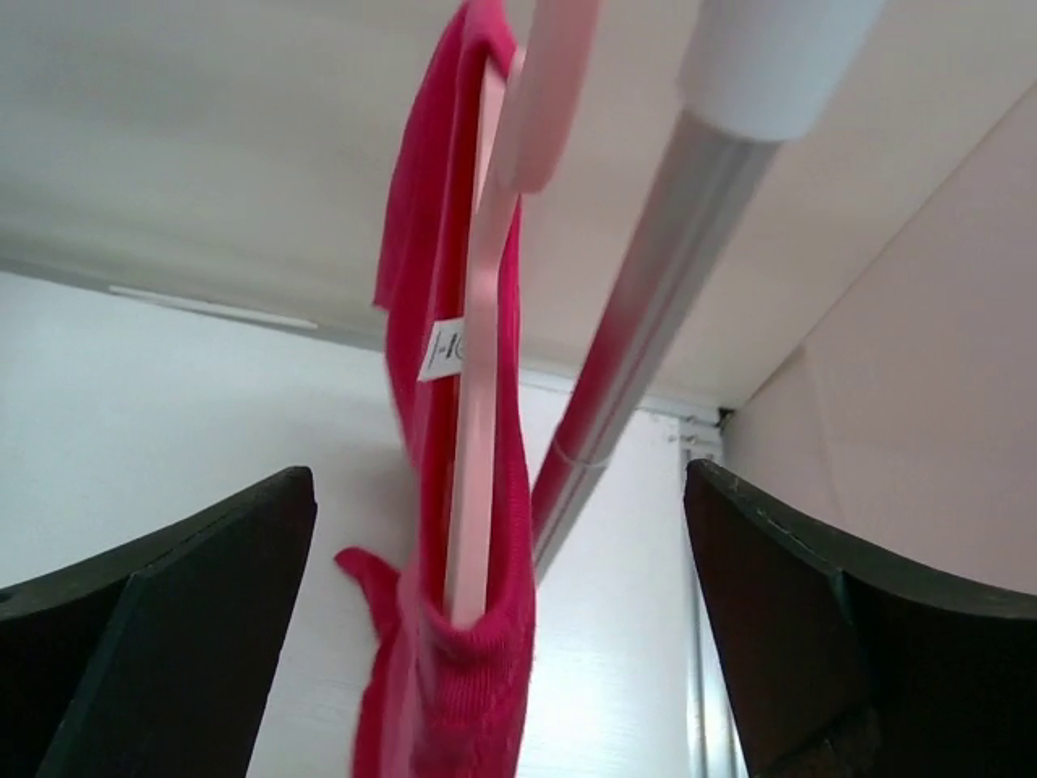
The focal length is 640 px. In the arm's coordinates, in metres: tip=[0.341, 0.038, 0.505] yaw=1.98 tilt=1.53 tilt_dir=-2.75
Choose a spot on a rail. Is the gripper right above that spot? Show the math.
Rail: at (652, 324)
Where the gripper would land: (400, 765)
Offset right in the picture: about 0.030 m
Offset up in the picture: about 0.025 m
Picture right, in the arm's axes = (cos(yaw), sin(yaw)) = (cos(1.98), sin(1.98)) = (-0.398, 0.917)
Picture up, in the arm's axes = (-sin(yaw), cos(yaw)) = (-0.917, -0.398)
Move = offset right * picture right + offset up * picture up = 0.030 * (-0.398, 0.917) + 0.025 * (-0.917, -0.398) = (-0.035, 0.018) m
Target = tip + move = (0.341, 0.038) + (-0.035, 0.018) = (0.306, 0.056) m
Distance to move = sqrt((-0.035)^2 + 0.018^2) = 0.039 m
Lined up (within 0.02 m)? 0.039 >= 0.02, so no
